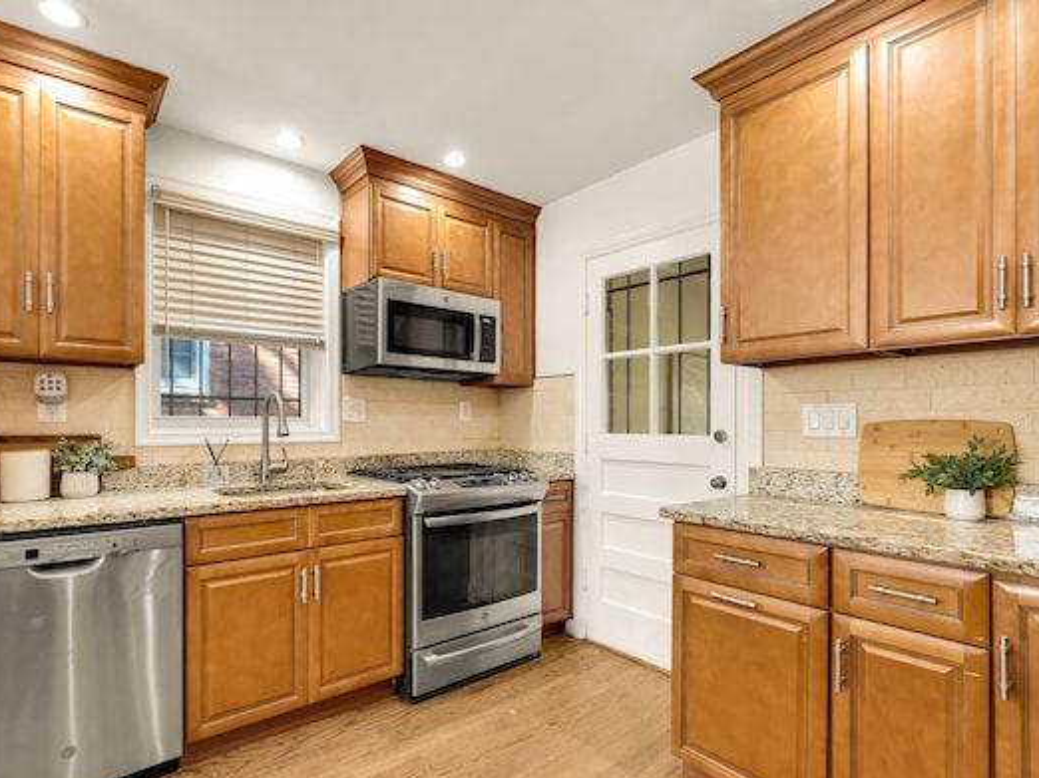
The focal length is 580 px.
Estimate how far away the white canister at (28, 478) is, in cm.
209.0
